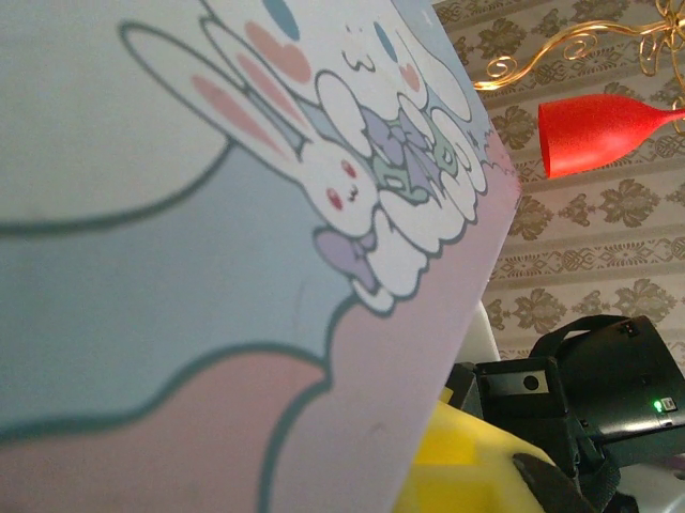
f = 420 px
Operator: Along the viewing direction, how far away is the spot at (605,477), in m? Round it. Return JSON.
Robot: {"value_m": 0.22}
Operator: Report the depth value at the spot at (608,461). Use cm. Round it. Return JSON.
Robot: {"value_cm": 22}
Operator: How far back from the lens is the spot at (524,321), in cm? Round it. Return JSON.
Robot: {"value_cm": 62}
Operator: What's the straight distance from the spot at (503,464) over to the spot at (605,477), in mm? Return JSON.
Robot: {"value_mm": 217}
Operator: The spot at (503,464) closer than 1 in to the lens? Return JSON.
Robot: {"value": false}
